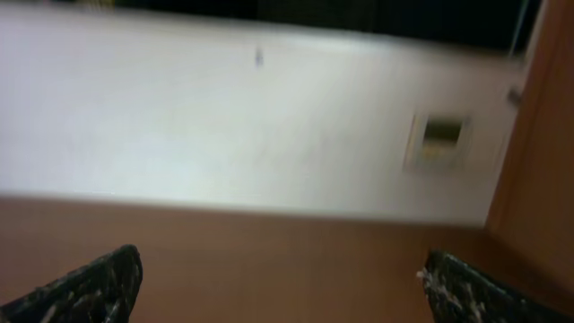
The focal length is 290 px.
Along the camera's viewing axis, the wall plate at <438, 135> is six hundred thirty-two millimetres out.
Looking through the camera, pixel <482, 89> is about six hundred seventeen millimetres away.
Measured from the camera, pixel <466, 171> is six hundred seventy millimetres away.
